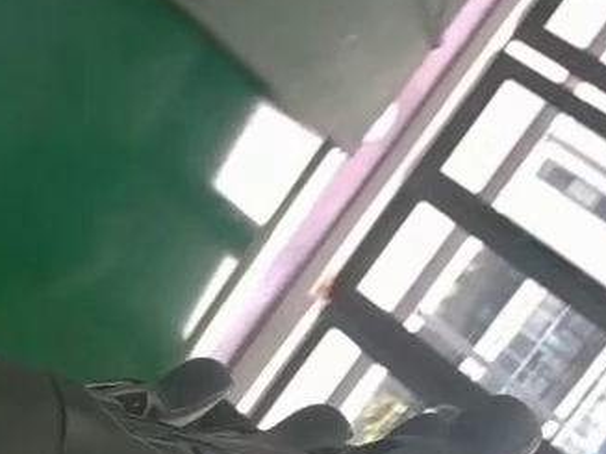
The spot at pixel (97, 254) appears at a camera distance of 50.6 cm.
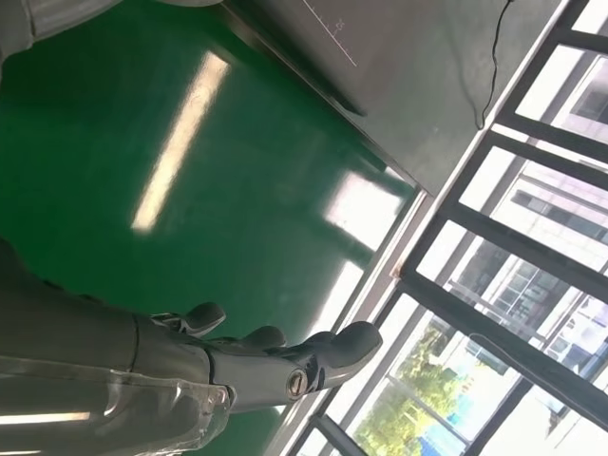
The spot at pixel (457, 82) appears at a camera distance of 51.2 cm.
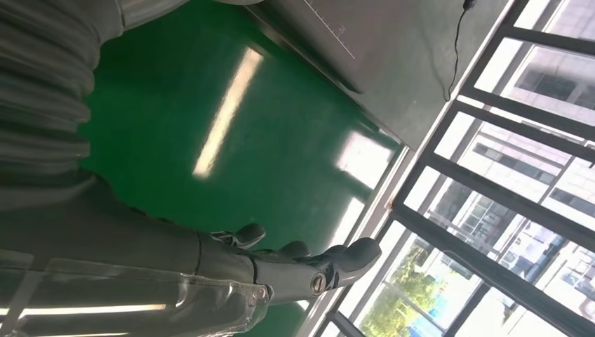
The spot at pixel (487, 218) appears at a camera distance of 221.1 cm.
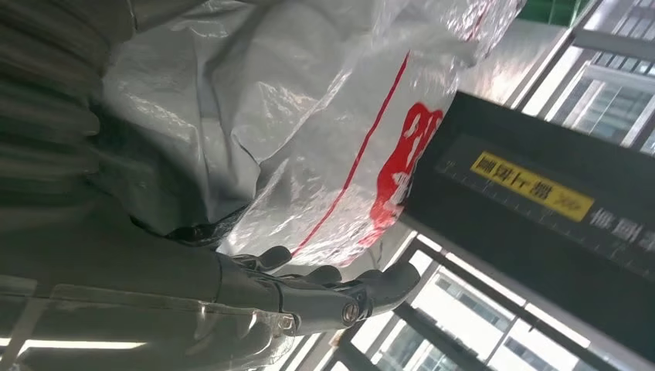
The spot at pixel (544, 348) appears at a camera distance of 211.5 cm.
